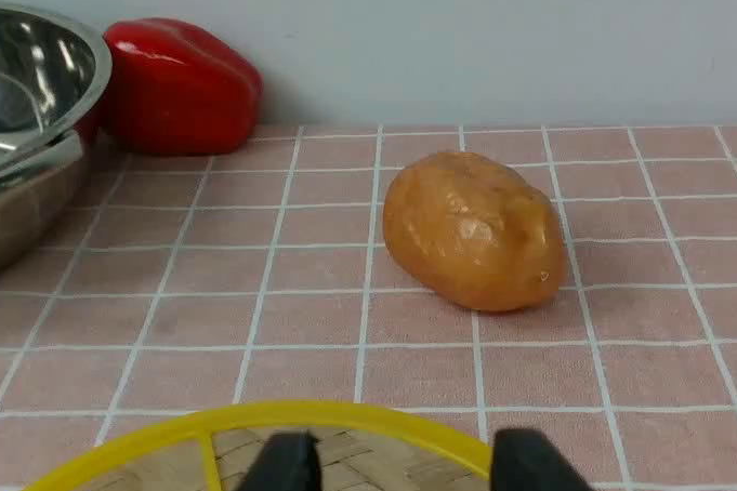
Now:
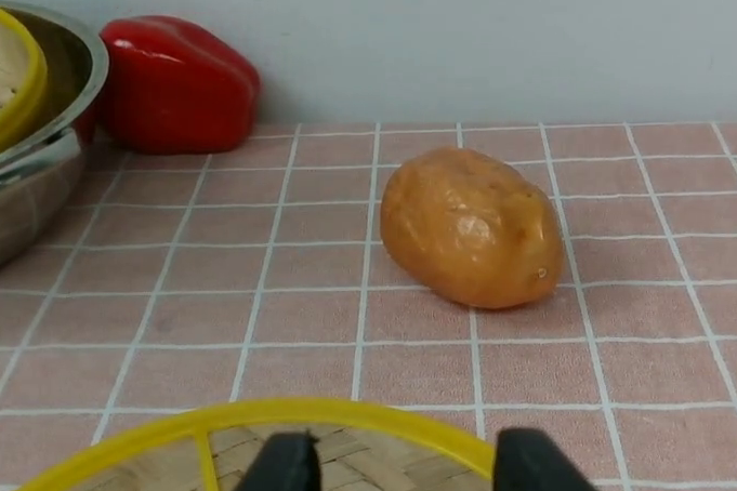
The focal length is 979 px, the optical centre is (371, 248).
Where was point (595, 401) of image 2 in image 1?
[597, 404]
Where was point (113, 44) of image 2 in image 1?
[116, 46]
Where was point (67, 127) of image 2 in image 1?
[69, 129]
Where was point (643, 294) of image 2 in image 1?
[645, 297]
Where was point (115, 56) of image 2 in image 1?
[118, 58]
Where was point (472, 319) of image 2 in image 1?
[474, 322]
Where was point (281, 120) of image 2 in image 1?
[284, 122]
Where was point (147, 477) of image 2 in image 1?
[150, 479]
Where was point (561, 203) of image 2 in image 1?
[563, 206]
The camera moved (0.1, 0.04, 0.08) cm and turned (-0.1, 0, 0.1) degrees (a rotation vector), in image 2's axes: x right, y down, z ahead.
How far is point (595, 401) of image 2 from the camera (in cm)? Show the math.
Match in image 1: (597, 404)
Lens distortion: small
With the camera's turn undone = (597, 404) rotated by (0.1, 0, -0.1) degrees = (597, 402)
Disparity in x = 597 - 595 = 2 px, too small to triangulate
Depth ≈ 35.5 cm
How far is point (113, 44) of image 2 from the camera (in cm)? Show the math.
Match in image 1: (116, 46)
Lens distortion: small
With the camera's turn undone = (116, 46) rotated by (0.1, 0, -0.1) degrees = (116, 45)
Disparity in x = 116 - 113 = 3 px, too small to triangulate
Depth ≈ 52.7 cm
